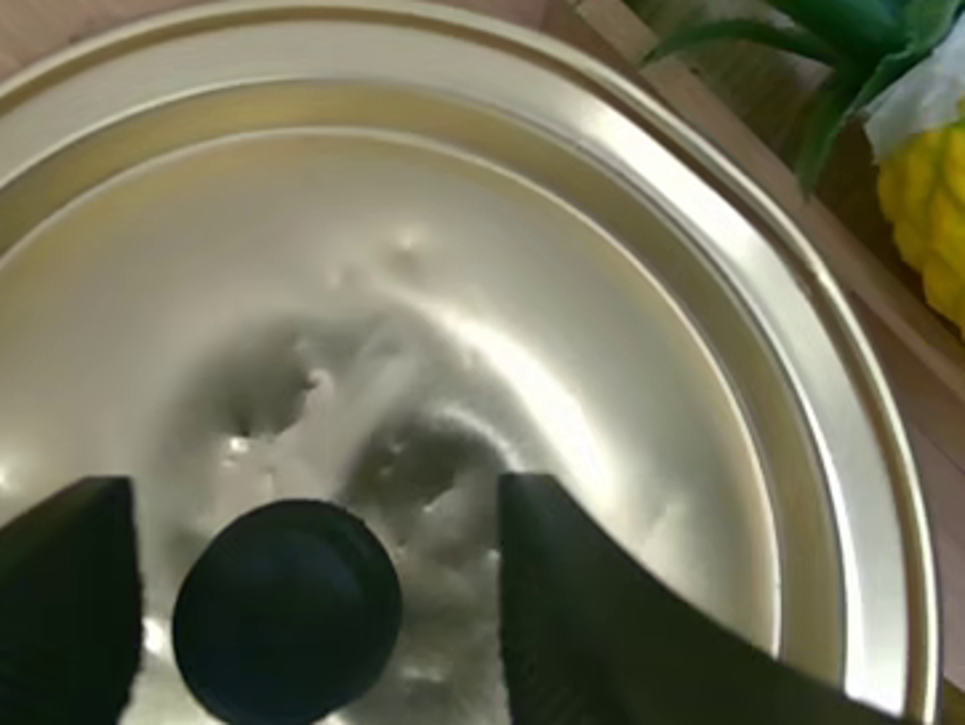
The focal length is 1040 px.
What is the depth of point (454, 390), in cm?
14.5
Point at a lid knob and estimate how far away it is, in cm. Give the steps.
Pixel: (289, 614)
Edge pixels: (201, 705), (372, 533)
Size in pixels = sqrt((372 - 201)^2 + (705 - 533)^2) = 243 px
Real size ≈ 2.7 cm
Depth = focal length * real size / size in pixels = 1040 * 2.7 / 243 = 11.6 cm
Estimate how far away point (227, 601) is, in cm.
11.6
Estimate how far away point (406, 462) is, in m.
0.142
